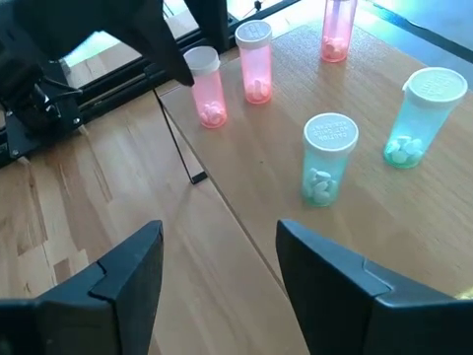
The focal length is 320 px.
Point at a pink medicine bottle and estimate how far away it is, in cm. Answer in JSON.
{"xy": [252, 34], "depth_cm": 22.7}
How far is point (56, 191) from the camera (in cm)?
46.3
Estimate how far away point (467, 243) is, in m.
0.179
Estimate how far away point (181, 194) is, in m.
0.414
